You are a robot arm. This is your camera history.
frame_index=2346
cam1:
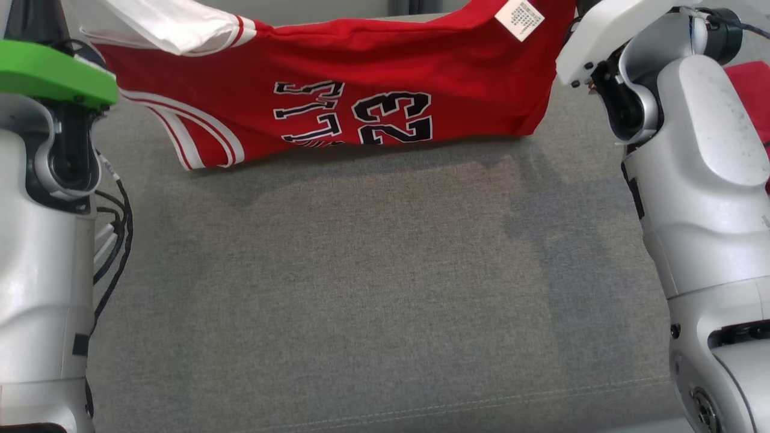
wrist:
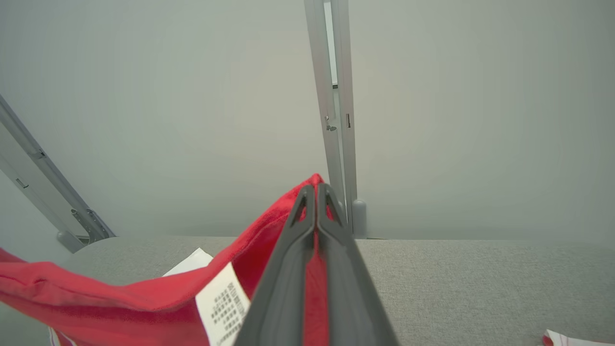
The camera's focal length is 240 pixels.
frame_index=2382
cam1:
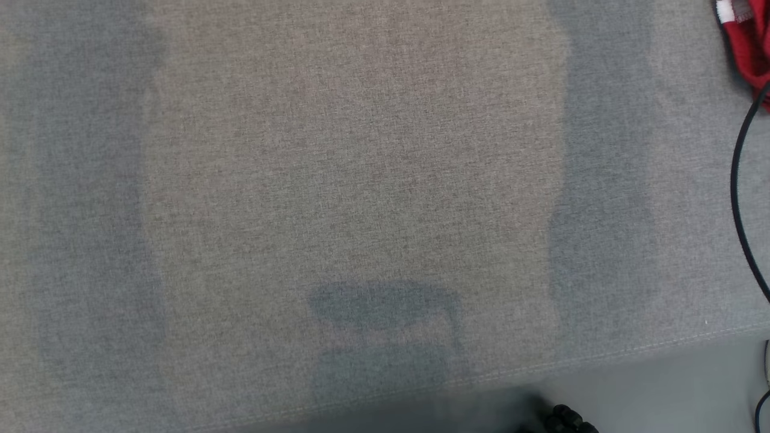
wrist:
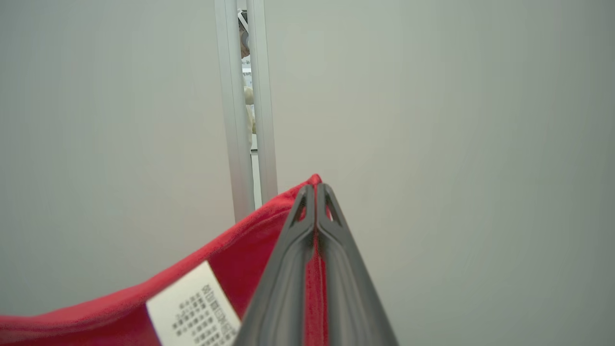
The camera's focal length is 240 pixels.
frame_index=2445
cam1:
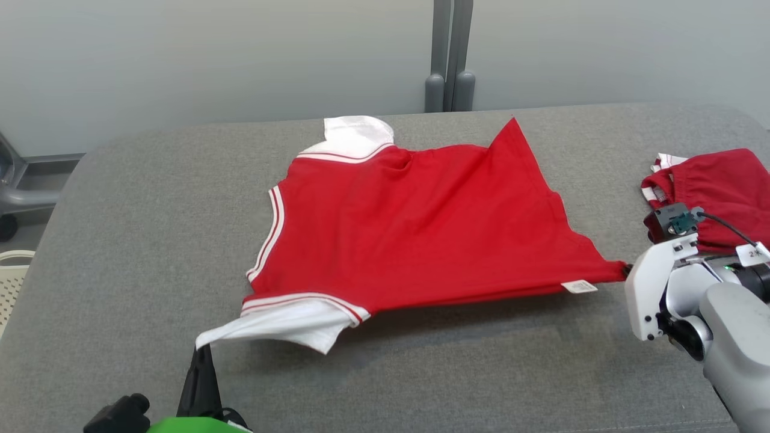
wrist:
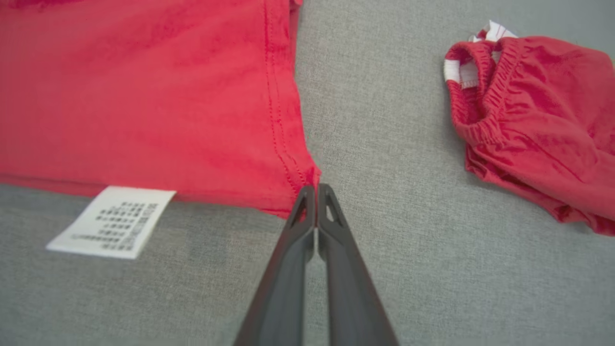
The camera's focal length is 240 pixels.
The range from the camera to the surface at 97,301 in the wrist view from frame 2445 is 15 centimeters.
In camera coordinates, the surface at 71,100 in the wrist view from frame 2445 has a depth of 15 centimeters.
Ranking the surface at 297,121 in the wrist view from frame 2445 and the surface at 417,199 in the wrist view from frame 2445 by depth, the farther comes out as the surface at 417,199 in the wrist view from frame 2445.
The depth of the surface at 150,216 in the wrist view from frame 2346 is 90 centimeters.
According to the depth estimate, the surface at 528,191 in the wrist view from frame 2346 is 61 centimeters from the camera.
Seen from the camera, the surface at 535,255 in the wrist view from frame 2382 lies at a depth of 48 centimeters.
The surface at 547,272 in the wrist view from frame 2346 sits 33 centimeters from the camera.
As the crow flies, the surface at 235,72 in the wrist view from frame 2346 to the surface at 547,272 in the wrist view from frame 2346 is 69 centimeters.
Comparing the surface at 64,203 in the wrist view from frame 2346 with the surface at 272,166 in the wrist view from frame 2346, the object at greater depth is the surface at 64,203 in the wrist view from frame 2346.
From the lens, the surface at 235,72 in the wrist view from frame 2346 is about 56 centimeters away.
